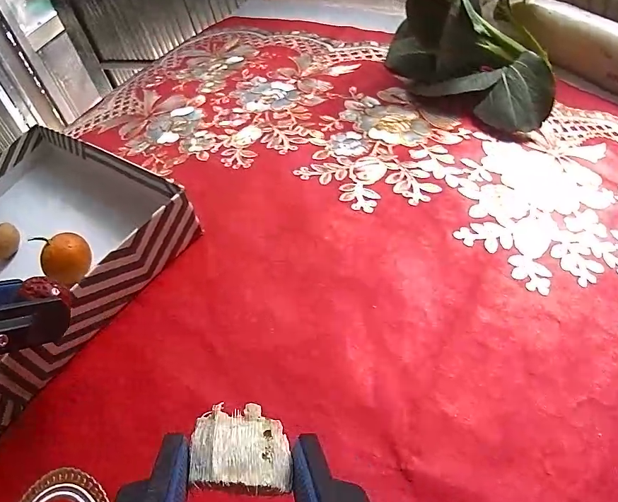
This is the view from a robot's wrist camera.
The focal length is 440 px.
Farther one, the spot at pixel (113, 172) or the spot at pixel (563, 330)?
The spot at pixel (113, 172)
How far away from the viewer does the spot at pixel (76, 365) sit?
Approx. 8.1 inches
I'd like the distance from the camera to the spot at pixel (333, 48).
Approx. 15.5 inches
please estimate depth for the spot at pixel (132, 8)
Approx. 33.4 inches
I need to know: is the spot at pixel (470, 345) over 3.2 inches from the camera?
Yes
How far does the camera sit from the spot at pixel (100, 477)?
Approx. 6.5 inches
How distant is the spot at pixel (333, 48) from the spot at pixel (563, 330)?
Approx. 12.7 inches
